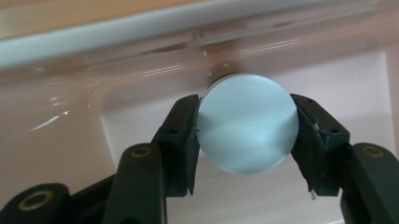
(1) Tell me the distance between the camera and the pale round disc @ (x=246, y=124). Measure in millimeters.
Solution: I'd estimate 86mm.
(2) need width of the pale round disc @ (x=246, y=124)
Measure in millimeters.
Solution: I'd estimate 39mm.
